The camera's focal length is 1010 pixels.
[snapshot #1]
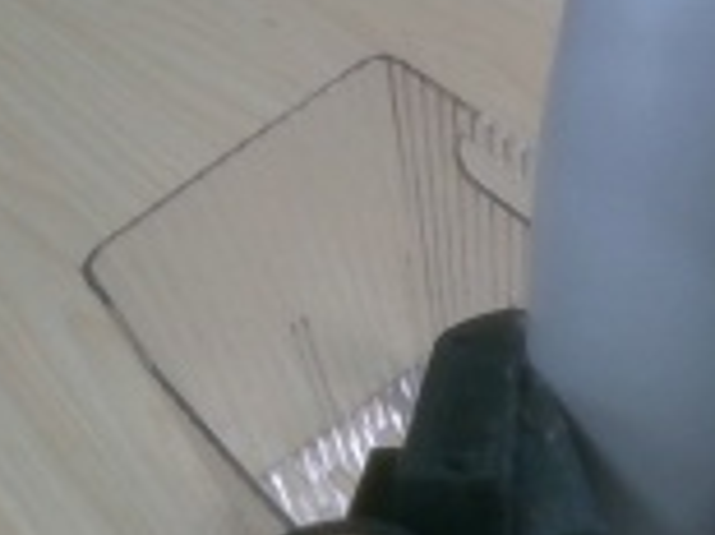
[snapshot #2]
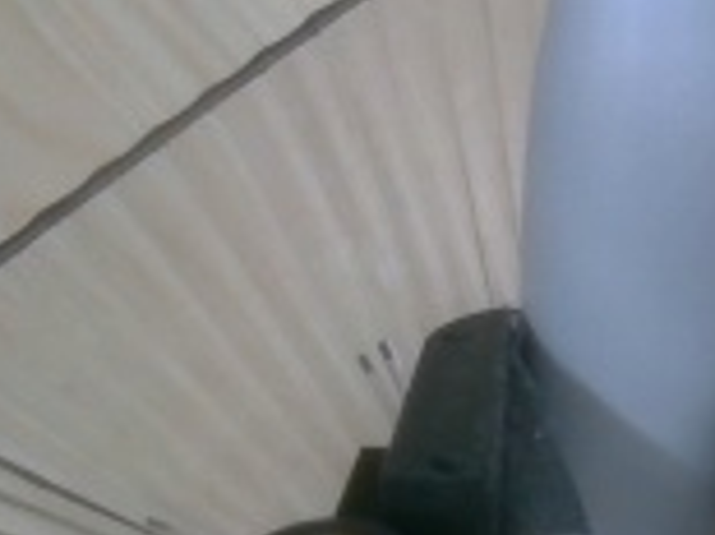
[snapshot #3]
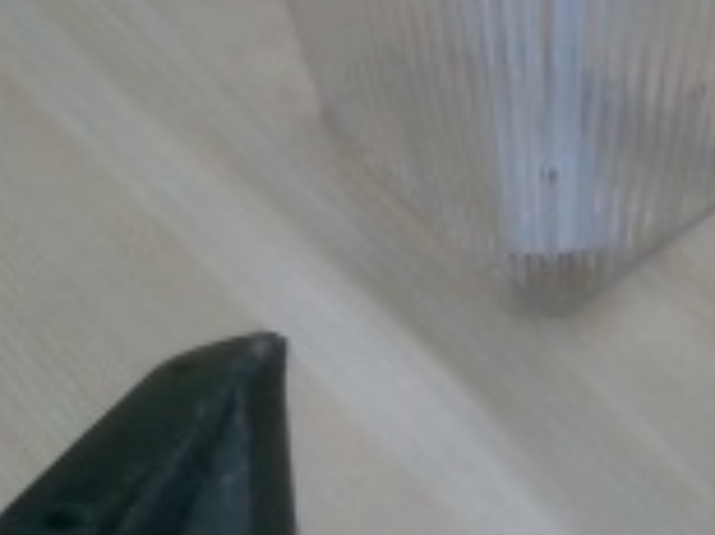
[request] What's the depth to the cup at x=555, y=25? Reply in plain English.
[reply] 16.2 cm or so.
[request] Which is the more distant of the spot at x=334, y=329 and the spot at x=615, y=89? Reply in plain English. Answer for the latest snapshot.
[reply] The more distant is the spot at x=334, y=329.
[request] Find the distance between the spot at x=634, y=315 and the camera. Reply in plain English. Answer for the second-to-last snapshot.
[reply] Close to 8.0 cm.
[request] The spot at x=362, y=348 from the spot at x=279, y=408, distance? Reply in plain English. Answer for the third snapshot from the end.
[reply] About 3.0 cm.
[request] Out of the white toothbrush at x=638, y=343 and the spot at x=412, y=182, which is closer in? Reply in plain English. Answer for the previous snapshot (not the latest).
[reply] It's the white toothbrush at x=638, y=343.
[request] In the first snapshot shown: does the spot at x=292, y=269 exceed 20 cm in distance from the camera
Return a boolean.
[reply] True
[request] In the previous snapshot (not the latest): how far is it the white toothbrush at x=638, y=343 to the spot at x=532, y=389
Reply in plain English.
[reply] Just about 1.2 cm.
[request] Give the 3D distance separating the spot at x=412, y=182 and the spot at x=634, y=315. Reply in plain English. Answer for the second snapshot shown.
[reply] Estimated: 14.2 cm.
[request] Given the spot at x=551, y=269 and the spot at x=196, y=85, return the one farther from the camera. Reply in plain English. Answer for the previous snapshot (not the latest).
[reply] The spot at x=196, y=85 is the more distant one.
